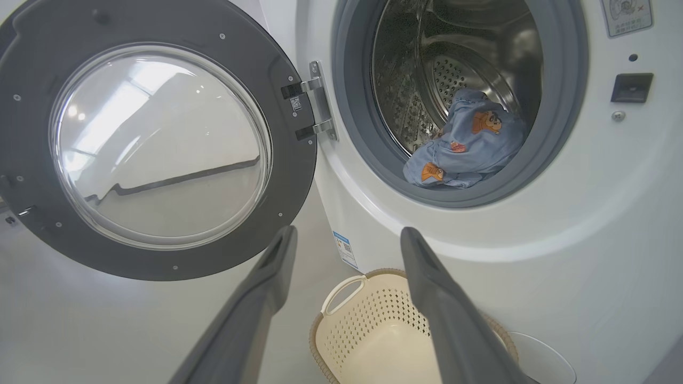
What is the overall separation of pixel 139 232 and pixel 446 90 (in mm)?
720

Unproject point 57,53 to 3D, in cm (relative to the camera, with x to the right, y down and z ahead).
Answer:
(-34.8, -19.9, 30.2)

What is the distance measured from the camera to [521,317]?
36.3 centimetres

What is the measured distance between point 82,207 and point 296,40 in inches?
16.28

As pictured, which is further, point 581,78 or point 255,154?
point 255,154

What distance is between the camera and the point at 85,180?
35.5 cm

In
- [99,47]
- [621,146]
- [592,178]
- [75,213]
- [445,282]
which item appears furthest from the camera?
[75,213]

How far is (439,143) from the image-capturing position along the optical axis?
40.4 centimetres

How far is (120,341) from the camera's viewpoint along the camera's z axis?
0.671m

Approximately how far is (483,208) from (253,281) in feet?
1.136

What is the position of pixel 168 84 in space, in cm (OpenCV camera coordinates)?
(-23.4, -17.9, 35.3)

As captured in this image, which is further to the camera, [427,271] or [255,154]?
[255,154]

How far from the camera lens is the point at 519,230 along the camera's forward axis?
32.0cm

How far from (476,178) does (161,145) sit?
1.515 feet

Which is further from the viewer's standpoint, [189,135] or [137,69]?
[189,135]

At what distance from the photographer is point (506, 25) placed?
495mm

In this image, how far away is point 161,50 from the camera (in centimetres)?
34.1

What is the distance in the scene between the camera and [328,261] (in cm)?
81.5

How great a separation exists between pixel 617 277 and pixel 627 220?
0.219ft

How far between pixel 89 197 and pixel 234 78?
271 millimetres

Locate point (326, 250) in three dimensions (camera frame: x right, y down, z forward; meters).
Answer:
(-0.044, 0.121, 0.864)

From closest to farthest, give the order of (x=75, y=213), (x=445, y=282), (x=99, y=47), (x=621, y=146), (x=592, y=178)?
(x=445, y=282) → (x=621, y=146) → (x=592, y=178) → (x=99, y=47) → (x=75, y=213)

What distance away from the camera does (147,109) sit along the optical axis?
354 millimetres
